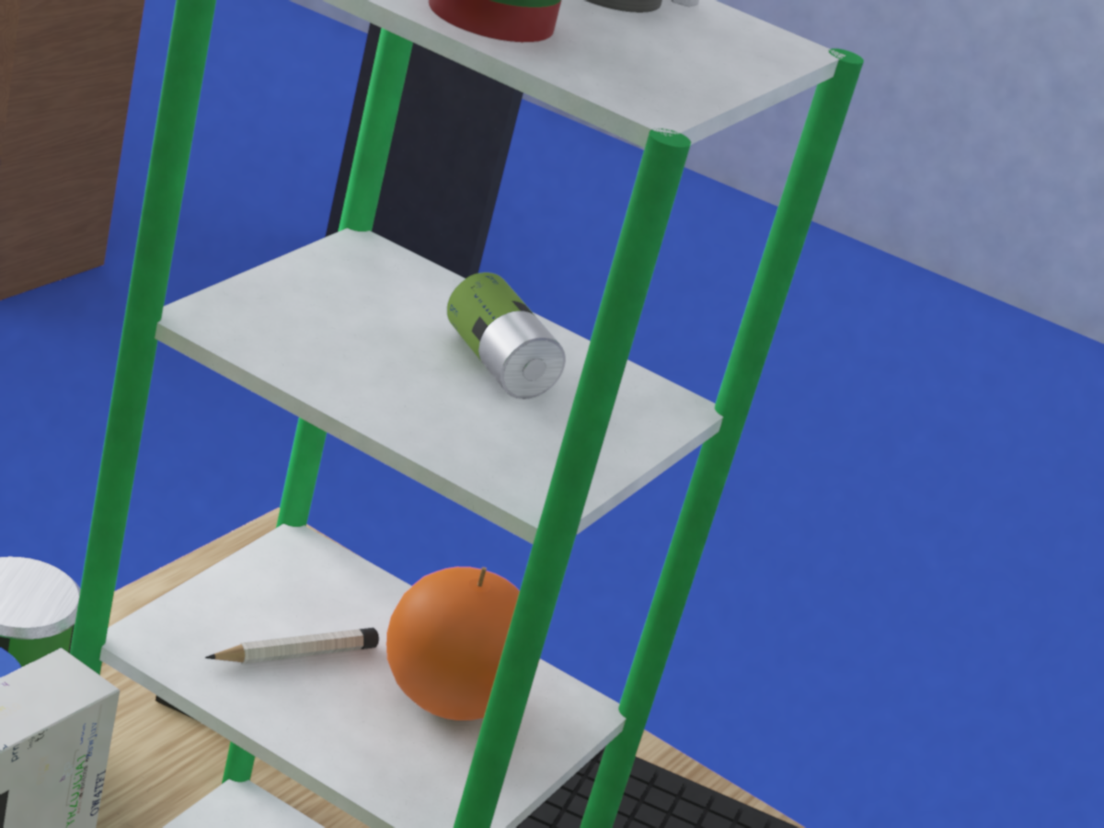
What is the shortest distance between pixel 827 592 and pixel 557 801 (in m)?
1.837

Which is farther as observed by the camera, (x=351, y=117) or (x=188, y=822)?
(x=351, y=117)

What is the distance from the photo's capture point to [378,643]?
111.5 centimetres

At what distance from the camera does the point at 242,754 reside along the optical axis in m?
1.274

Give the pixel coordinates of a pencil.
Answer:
(299, 646)

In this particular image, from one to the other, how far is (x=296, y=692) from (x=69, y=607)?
20.9 cm

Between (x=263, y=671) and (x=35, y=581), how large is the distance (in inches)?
8.52

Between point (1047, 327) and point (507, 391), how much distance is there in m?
3.284

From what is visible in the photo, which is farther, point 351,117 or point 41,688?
point 351,117

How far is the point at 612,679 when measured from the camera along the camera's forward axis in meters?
2.813

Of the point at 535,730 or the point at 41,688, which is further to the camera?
the point at 535,730

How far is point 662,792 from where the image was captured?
4.453 ft

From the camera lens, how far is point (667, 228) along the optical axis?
4.101m

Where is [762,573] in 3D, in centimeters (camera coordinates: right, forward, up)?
(30.1, 312.3, -22.8)

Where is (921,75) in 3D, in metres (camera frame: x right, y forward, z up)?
(0.694, 4.101, 0.635)

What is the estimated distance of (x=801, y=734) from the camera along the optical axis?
2808 millimetres

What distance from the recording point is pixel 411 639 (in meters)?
1.050

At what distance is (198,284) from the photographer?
3466 mm
